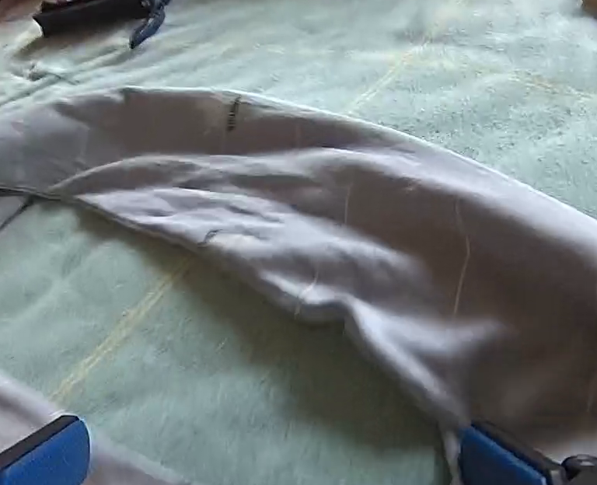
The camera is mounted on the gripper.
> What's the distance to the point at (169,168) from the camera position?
29.6cm
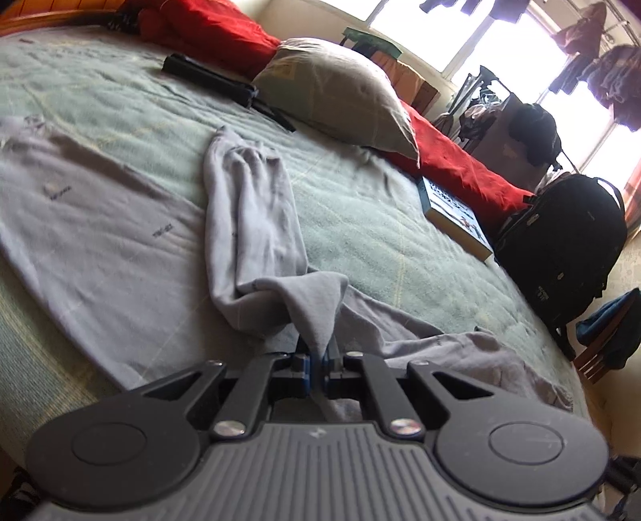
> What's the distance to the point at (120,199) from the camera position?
17.5cm
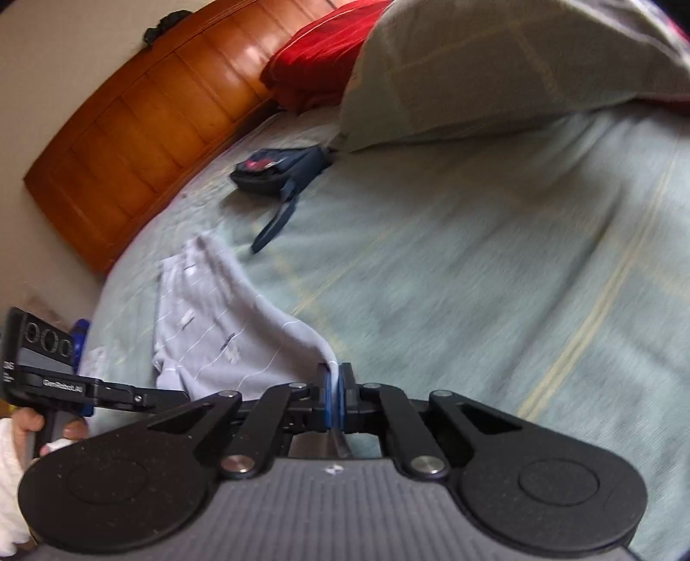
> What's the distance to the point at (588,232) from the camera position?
12.8cm
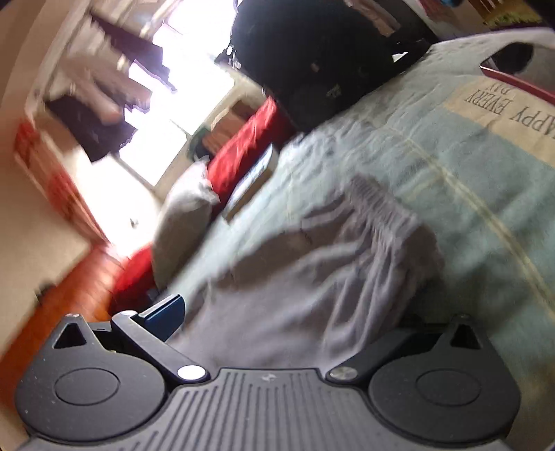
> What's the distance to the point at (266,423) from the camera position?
4.2cm
